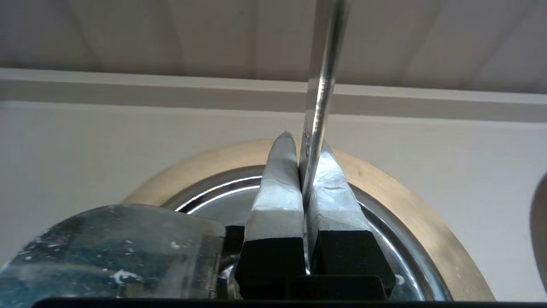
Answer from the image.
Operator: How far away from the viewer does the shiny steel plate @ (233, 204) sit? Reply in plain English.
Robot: It's roughly 22.7 cm from the lens.
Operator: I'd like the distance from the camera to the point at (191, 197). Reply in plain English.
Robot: That's 22.8 cm.
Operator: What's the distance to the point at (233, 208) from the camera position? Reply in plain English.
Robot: It's about 22.4 cm away.
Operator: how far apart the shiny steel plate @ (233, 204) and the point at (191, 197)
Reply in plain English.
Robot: ~3.6 cm
